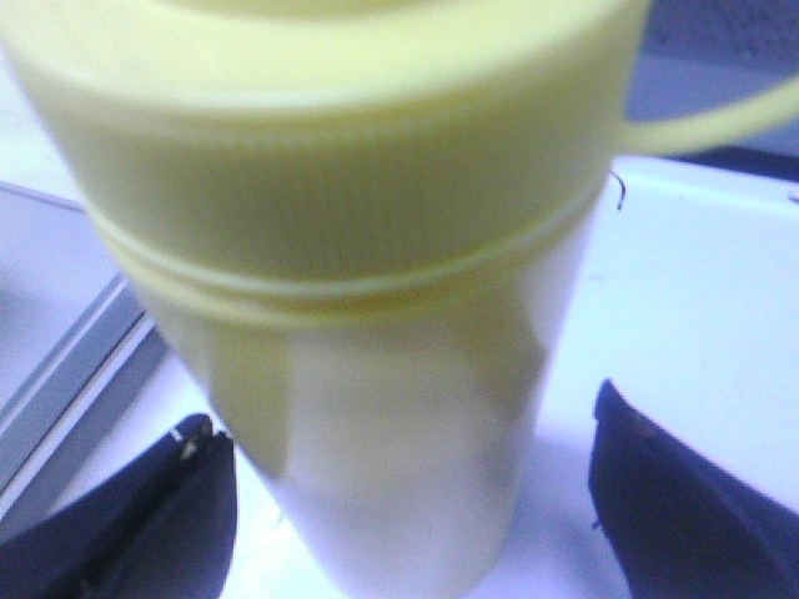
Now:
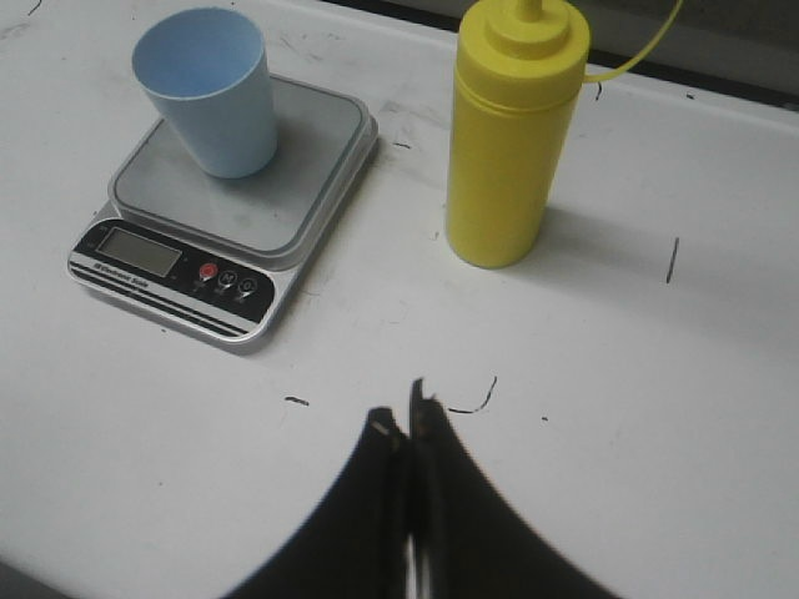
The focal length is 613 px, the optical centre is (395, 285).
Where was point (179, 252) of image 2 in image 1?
out of view
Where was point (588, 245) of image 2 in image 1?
hidden
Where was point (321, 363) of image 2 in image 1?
out of view
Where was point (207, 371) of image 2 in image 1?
out of view
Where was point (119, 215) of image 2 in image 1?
out of view
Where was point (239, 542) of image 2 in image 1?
out of view
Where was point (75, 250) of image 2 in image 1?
out of view
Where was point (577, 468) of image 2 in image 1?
out of view
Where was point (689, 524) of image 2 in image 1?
out of view
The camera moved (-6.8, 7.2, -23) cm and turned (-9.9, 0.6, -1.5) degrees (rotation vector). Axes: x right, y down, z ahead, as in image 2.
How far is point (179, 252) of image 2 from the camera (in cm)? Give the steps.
In image 1: out of view, so can't triangulate
Depth ≈ 40.2 cm
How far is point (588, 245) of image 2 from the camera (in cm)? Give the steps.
In image 1: hidden, so can't triangulate
Depth ≈ 42.2 cm
